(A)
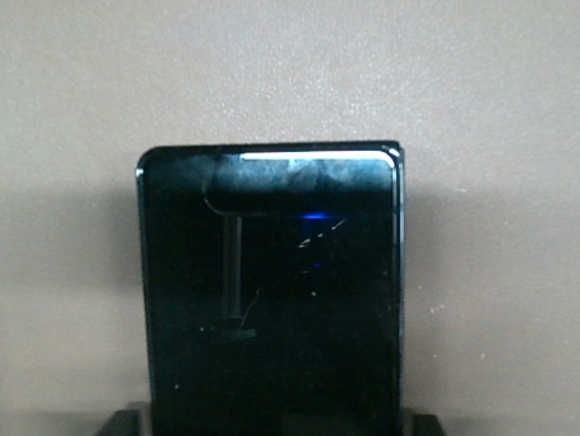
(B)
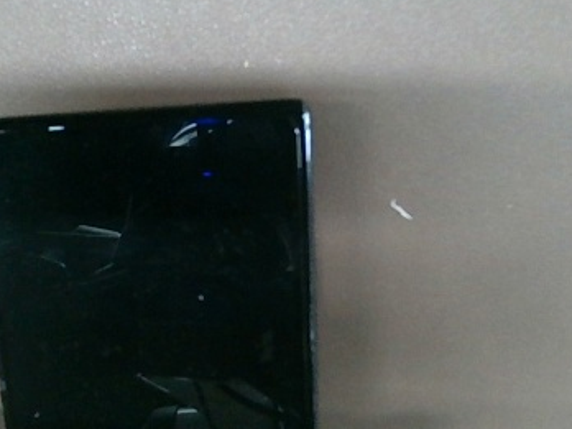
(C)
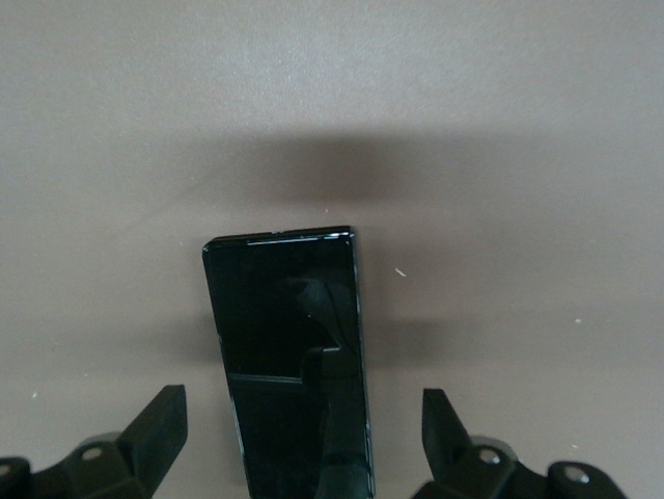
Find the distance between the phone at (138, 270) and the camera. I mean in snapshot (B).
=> 13.0 centimetres.
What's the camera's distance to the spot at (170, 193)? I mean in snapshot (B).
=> 12.7 centimetres.
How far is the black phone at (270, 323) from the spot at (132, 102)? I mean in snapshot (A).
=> 7.4 centimetres.
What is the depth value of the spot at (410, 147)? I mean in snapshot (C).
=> 17.9 centimetres.
